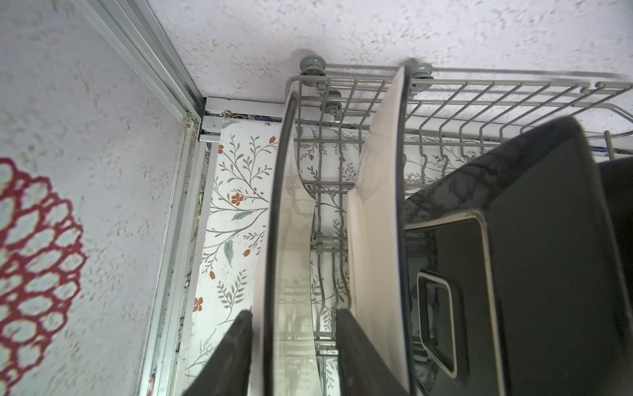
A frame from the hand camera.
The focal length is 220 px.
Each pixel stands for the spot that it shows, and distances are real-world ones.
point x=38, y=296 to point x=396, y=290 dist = 26 centimetres
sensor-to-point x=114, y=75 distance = 23 centimetres
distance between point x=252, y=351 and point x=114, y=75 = 29 centimetres
